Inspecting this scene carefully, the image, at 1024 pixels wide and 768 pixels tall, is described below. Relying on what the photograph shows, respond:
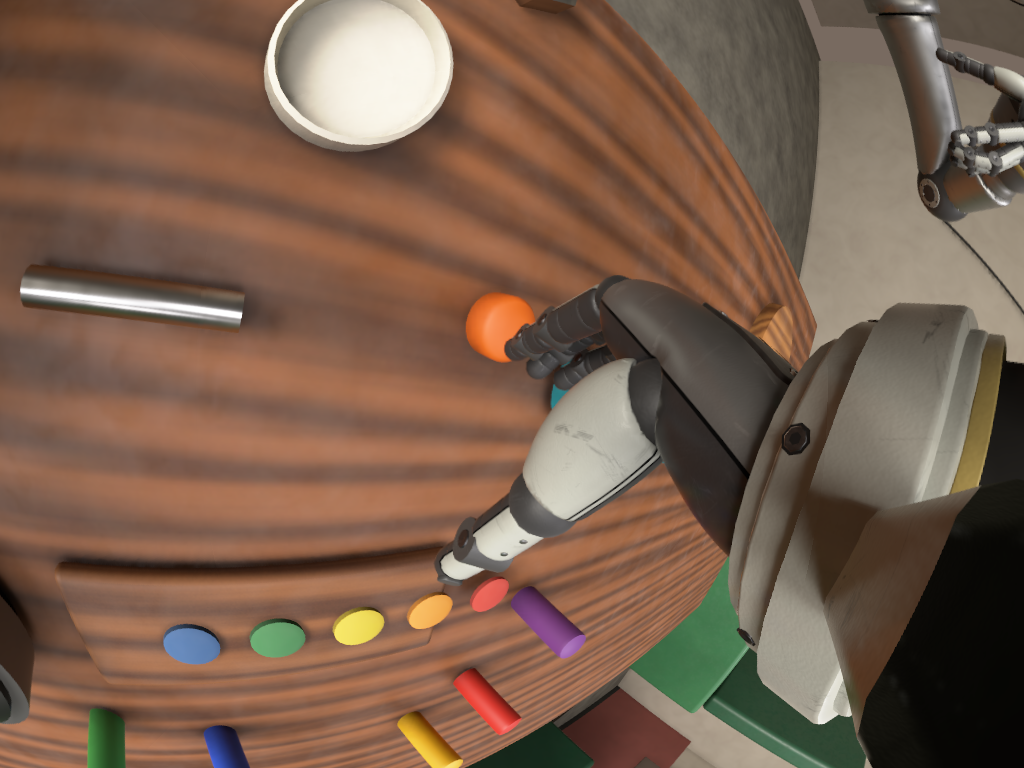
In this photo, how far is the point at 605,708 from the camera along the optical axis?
177.20 inches

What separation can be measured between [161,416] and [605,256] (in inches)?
13.10

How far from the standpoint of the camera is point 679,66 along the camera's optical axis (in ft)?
4.911

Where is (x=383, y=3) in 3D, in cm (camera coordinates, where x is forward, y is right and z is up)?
(14.0, -6.9, 20.6)

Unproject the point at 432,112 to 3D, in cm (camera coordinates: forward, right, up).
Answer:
(17.5, -4.2, 14.2)

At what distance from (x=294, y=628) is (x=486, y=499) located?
0.605 feet

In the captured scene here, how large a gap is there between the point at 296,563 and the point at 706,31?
2.912 metres

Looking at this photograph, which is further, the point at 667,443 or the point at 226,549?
the point at 226,549

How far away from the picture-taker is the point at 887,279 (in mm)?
2994

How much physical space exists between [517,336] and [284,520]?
0.185m

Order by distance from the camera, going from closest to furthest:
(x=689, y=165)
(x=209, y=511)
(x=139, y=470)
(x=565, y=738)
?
(x=139, y=470) < (x=209, y=511) < (x=689, y=165) < (x=565, y=738)

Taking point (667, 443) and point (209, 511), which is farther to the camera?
point (209, 511)

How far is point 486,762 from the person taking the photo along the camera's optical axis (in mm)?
2391

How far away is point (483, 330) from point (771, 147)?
367.4cm

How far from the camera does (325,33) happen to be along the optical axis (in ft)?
0.440

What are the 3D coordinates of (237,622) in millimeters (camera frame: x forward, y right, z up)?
(189, -181, -157)

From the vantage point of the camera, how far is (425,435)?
26.5 cm

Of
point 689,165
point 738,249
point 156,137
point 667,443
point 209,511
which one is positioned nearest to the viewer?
point 667,443

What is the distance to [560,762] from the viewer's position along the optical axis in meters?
2.500

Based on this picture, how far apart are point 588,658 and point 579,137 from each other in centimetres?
85.7

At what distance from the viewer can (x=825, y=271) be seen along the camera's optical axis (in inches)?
141.37

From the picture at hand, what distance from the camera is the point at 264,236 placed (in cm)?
16.3

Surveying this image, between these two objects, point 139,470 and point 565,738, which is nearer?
point 139,470
